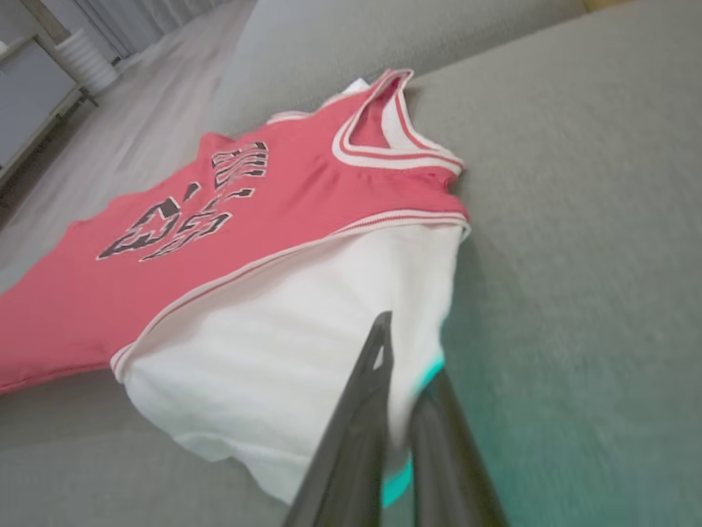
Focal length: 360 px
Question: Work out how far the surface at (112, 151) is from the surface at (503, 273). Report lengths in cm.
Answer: 221 cm.

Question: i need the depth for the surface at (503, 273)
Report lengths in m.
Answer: 0.16 m.

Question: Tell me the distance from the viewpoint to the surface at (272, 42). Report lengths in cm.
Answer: 60 cm.

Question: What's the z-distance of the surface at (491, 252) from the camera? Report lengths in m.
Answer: 0.17 m.

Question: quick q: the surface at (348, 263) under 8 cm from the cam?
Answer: No.

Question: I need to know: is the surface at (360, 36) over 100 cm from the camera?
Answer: No.

